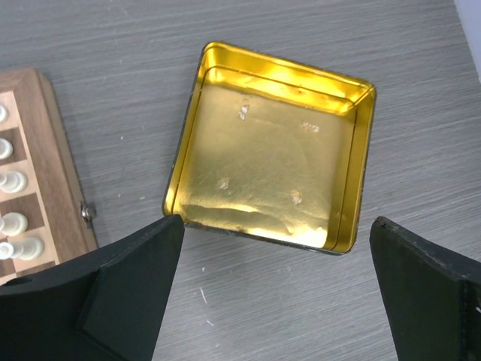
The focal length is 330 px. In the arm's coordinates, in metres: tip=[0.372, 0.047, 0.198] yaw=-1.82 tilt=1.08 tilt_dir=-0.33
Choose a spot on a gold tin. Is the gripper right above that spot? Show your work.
Gold tin: pixel (266, 150)
Where the gripper would land: (250, 237)
Error right in the picture ≈ 0.016 m
Error up in the picture ≈ 0.089 m
Picture right, in the arm's axes = (cos(yaw), sin(yaw)) = (cos(-1.82), sin(-1.82)) = (-0.247, -0.969)
Picture up, in the arm's axes = (-sin(yaw), cos(yaw)) = (0.969, -0.247)
Move = error right × picture right + error up × picture up = 0.016 × (-0.247, -0.969) + 0.089 × (0.969, -0.247) = (0.082, -0.037) m
Goal = tip + move = (0.372, 0.047) + (0.082, -0.037) = (0.454, 0.010) m
Length of the move = √(0.082² + (-0.037)²) = 0.090 m
Lined up (within 0.02 m)? 0.090 ≥ 0.02, so no
